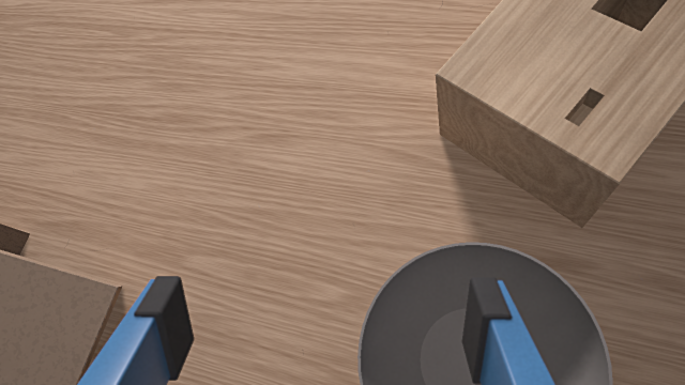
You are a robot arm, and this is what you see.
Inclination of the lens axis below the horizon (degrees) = 65
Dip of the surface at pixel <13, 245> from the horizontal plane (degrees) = 90
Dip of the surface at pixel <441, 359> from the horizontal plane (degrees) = 0
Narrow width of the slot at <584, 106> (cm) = 0.6
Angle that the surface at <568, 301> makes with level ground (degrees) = 71
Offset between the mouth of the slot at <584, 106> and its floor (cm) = 1.2
